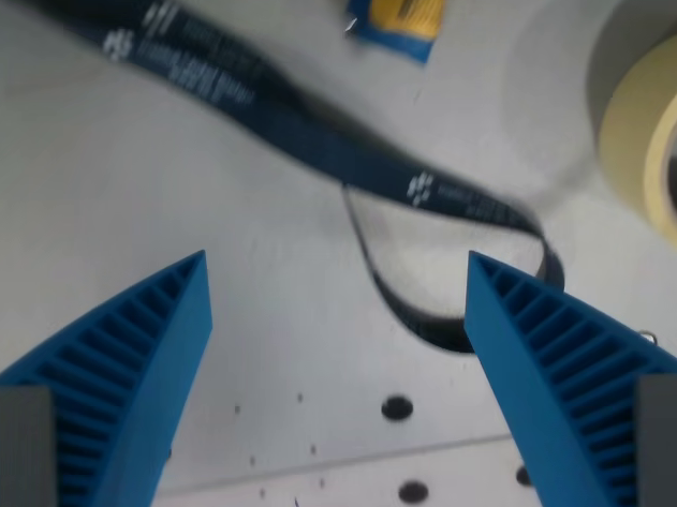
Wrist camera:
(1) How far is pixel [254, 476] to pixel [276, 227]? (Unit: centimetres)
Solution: 15.8 centimetres.
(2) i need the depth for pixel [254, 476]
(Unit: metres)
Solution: 0.384 metres.
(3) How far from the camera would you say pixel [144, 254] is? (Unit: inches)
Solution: 12.9 inches.
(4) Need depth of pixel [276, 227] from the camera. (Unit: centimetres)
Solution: 32.2 centimetres.
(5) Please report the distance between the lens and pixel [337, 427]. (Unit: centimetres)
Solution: 37.1 centimetres.
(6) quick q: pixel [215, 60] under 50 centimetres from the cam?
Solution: Yep.
